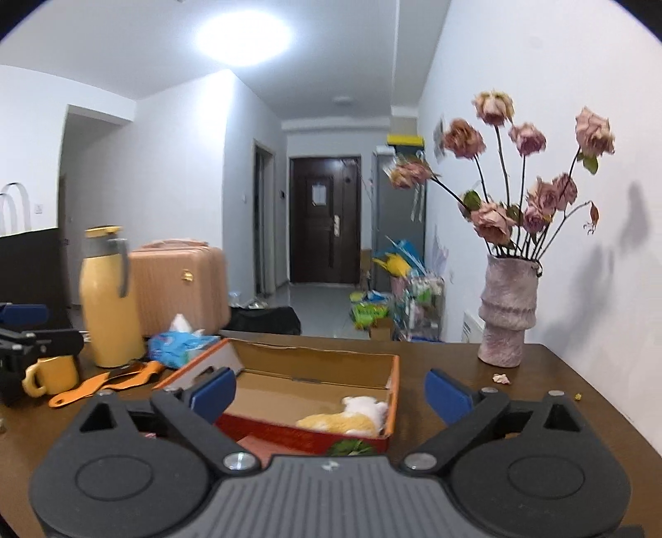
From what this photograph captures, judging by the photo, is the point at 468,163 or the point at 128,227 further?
the point at 128,227

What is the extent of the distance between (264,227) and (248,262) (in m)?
0.763

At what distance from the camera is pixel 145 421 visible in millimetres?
72

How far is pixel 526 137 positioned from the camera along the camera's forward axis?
1.180 feet

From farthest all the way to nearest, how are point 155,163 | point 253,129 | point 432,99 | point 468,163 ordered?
1. point 253,129
2. point 155,163
3. point 432,99
4. point 468,163

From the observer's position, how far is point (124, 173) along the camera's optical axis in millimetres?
2795

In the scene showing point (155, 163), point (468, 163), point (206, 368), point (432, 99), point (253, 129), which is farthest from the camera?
point (253, 129)

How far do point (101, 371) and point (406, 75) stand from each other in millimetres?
3237

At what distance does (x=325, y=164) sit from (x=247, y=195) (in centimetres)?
182.1

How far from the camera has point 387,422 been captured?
0.337 metres

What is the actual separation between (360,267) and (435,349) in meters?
4.156

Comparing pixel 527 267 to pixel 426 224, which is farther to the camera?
pixel 426 224

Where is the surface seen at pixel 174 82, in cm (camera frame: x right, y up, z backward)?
(-175.1, 239.9, -244.5)

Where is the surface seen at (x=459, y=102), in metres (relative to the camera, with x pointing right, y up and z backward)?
(0.766, 1.178, -1.459)

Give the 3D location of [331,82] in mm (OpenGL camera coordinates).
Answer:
(-14, 2513, -2929)

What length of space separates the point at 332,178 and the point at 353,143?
0.678 m

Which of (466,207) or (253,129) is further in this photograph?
(253,129)

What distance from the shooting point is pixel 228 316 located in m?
0.803

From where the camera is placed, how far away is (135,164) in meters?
2.757

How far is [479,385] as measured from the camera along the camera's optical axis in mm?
534

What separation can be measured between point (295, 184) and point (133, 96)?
9.643 ft

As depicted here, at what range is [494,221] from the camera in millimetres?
421

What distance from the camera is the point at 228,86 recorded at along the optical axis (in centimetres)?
248.5
